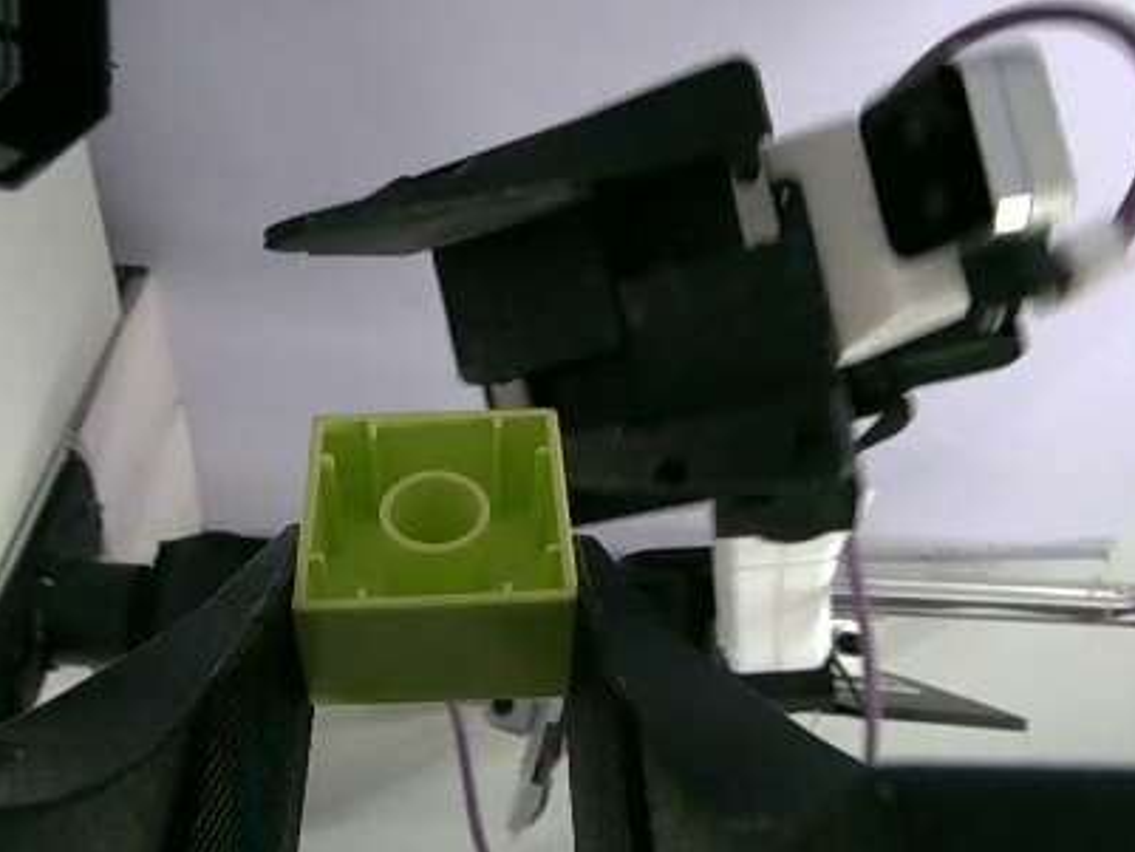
### Across, is the green brick bigger than 0.01 m?
Yep

### Find the distance between the green brick and the camera. I need it in m.
Roughly 0.129 m

